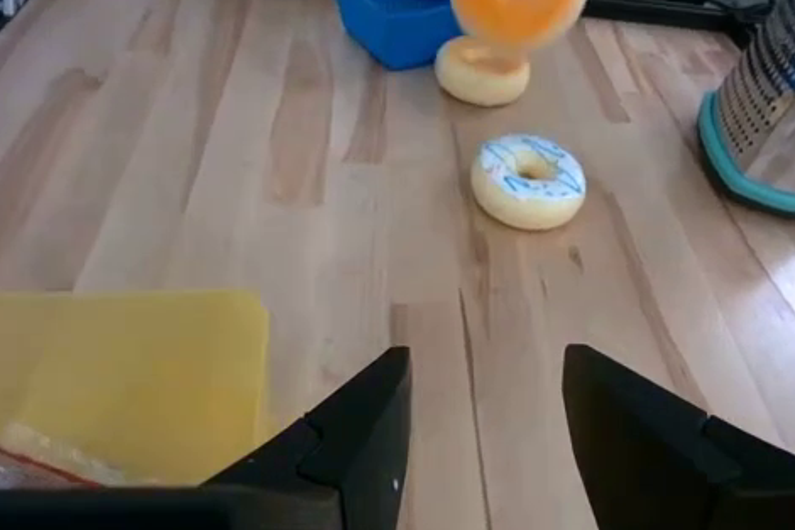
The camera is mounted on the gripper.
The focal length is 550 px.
How do I reposition the tool tip sideways and up or down so it's aimed at the orange-glazed donut at pixel [515, 17]?
A) 28 mm right; 86 mm down
B) 28 mm left; 86 mm up
C) 28 mm right; 86 mm up
D) 28 mm left; 86 mm down
C)
Work out how far left or right the yellow tray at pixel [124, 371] is from the claw.
A) 169 mm right
B) 169 mm left
B)
From the wrist camera's point of view, how high or low is the plain yellow doughnut at pixel [481, 75] relative to the gripper's aim?
A) 55 mm down
B) 55 mm up
B)
Ignoring left-right and up-down, how far ahead of the fingers along the gripper's pointing direction is the plain yellow doughnut at pixel [481, 75]?
A) 652 mm
B) 397 mm
B)
If the gripper moves 600 mm in the direction it points, is it still short of the orange-glazed donut at pixel [515, 17], or not?
A) No
B) Yes
A)
What advance is still needed to bring the fingertips level with the yellow tray?
A) 289 mm
B) 67 mm
C) 140 mm
C)
